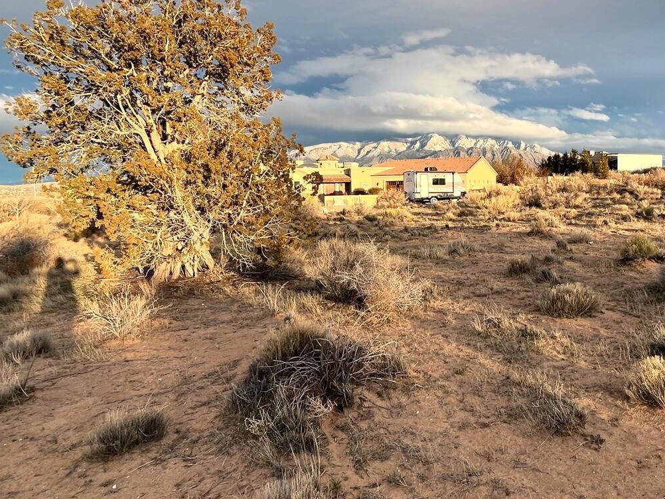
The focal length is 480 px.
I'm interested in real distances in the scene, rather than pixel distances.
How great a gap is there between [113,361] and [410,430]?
4.68 meters

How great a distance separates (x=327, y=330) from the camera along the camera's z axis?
603 centimetres

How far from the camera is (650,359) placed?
172 inches

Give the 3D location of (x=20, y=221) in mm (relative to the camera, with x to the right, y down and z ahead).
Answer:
(-13633, -1415, 25640)

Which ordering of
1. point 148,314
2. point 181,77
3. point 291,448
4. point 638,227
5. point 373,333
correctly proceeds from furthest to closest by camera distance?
1. point 638,227
2. point 181,77
3. point 148,314
4. point 373,333
5. point 291,448

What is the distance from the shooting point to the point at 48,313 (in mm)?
10863

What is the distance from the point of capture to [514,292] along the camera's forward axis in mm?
8406

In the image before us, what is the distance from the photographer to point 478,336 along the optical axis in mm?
6597

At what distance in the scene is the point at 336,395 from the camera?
5.29m

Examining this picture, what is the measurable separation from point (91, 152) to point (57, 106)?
40.1 inches

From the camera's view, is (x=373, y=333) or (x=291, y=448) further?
(x=373, y=333)

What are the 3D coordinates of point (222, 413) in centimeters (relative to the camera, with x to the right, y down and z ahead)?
(-103, 169, 548)

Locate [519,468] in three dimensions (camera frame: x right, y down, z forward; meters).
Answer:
(1.58, 1.80, 3.83)

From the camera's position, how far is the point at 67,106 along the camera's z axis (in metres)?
10.7

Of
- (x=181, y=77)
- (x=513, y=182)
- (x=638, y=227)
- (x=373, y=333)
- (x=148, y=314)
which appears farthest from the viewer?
(x=513, y=182)

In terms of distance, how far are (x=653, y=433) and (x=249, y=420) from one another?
3750mm

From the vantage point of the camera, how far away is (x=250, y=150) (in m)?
10.7

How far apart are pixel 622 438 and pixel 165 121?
10360 mm

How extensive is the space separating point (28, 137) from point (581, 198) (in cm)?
2286

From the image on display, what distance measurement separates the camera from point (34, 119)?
34.7ft

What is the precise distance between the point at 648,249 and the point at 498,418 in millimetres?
7179

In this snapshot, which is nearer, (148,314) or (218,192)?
(148,314)
